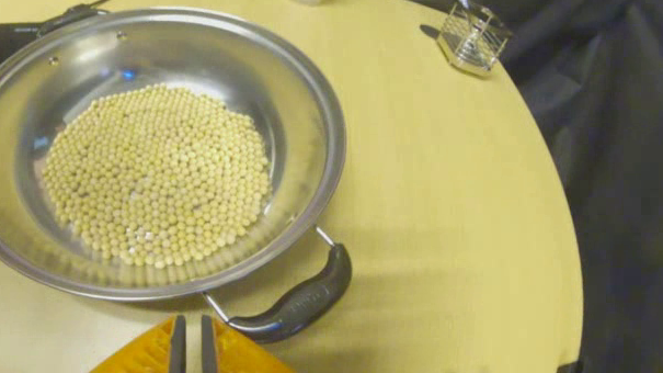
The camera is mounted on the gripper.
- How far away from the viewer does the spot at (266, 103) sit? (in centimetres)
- About 27.5 centimetres from the camera.
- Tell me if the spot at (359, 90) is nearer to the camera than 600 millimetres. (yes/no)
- Yes.
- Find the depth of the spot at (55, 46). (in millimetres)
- Roughly 195 millimetres.
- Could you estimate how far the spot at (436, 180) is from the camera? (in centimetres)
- 32.3 centimetres from the camera.
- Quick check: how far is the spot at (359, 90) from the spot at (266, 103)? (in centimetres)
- About 13.2 centimetres apart.
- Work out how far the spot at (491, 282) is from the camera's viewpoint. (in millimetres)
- 278 millimetres or so.
